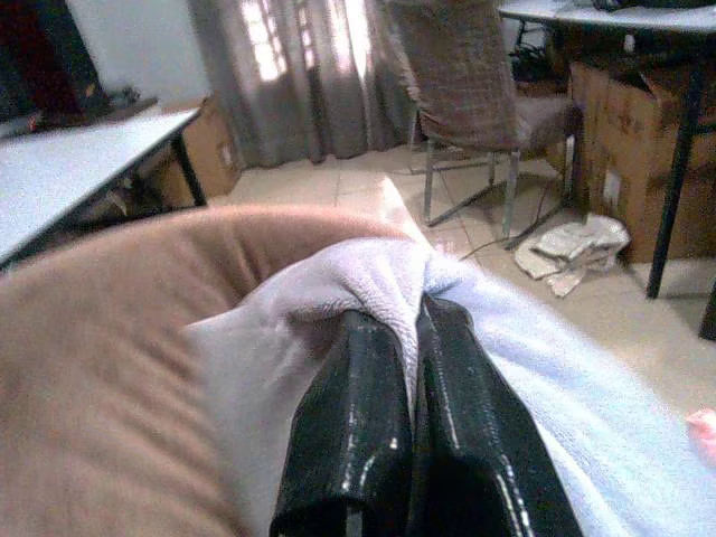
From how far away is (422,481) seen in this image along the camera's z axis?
63mm

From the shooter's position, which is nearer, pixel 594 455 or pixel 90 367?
pixel 594 455

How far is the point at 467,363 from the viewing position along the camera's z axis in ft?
0.232

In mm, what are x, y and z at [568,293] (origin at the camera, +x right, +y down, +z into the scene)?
(610, 73, 1342)

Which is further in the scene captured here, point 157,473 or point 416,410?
point 157,473

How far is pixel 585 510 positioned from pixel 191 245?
1.678 feet

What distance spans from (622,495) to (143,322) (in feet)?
1.504

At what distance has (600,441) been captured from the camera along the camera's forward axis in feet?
0.317

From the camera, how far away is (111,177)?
0.758 metres

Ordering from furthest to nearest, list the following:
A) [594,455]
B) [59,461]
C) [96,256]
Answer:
[96,256] → [59,461] → [594,455]

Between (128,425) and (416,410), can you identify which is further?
(128,425)

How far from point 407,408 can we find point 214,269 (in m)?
0.501

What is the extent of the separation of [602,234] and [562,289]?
0.735 ft

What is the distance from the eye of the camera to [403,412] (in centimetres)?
6.4

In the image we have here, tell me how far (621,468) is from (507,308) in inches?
1.68

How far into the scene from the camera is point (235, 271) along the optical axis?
1.790ft

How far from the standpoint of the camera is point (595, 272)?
1.389 meters

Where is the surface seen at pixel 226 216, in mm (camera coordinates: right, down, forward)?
(-164, -63, 548)

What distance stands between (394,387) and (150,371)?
44.0 cm

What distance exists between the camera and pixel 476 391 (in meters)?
0.066

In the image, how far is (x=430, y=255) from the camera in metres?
0.115

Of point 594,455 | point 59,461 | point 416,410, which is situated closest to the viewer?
point 416,410

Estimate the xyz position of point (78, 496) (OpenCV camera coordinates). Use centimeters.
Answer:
(-21.9, 17.6, 35.0)
